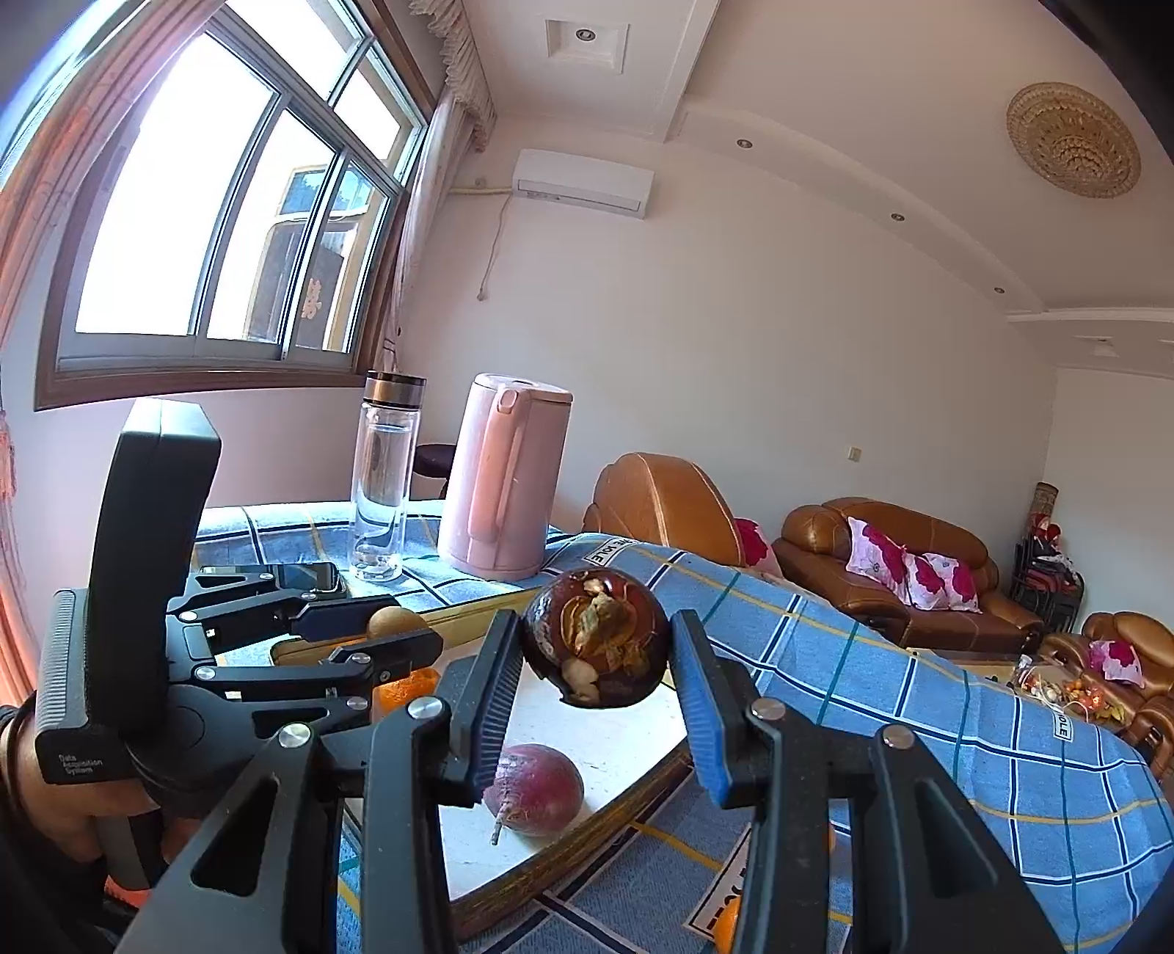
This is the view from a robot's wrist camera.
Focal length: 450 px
Confirm or deny: the dark brown fruit at (596,627) is wider than 2 centimetres. Reply YES or NO.
Answer:
YES.
Which is at less depth: the reddish-purple fruit at (536,793) or the dark brown fruit at (596,627)? Reply in plain English.
Answer:
The dark brown fruit is nearer the lens.
